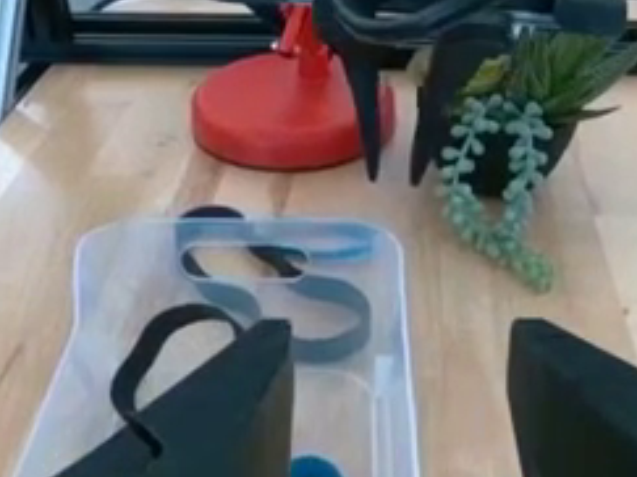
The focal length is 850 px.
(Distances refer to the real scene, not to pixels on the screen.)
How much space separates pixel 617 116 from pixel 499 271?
22.0 centimetres

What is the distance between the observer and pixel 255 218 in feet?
1.66

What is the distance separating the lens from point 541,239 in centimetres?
49.3

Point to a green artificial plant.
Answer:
(525,124)

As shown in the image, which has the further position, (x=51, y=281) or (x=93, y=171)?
(x=93, y=171)

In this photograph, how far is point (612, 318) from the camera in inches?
17.14

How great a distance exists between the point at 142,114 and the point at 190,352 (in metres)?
0.28

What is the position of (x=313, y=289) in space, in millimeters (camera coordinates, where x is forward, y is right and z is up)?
(458, -3, -27)

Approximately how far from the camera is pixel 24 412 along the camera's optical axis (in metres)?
0.39

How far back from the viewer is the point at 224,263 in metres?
0.48

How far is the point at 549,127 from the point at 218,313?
0.710ft

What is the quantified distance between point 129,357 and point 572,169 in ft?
1.03

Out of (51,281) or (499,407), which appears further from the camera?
(51,281)

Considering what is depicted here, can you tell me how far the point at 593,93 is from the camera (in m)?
0.48

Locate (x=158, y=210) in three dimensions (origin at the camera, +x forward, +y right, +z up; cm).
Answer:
(52.7, -9.9, 1.7)

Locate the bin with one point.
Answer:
(397,383)

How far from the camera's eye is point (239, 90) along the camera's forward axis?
0.60 m

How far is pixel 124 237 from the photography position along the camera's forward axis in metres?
0.50

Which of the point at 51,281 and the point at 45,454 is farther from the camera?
the point at 51,281
